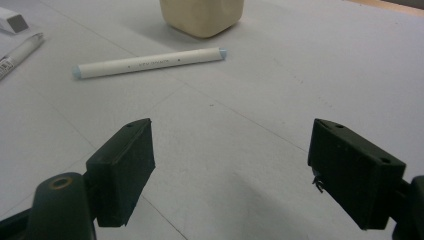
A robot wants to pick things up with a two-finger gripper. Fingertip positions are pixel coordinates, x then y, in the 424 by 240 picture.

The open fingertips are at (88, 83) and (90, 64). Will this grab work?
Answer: No

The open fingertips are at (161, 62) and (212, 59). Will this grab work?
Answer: No

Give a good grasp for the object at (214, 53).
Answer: [[143, 52], [148, 81]]

